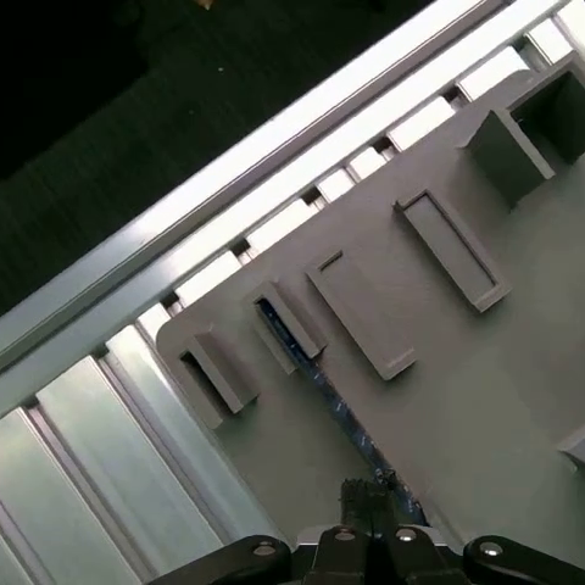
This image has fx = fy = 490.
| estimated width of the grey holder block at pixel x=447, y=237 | 1.8 cm |
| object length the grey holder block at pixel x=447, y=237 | 5.4 cm |
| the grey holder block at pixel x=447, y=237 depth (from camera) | 19.9 cm |
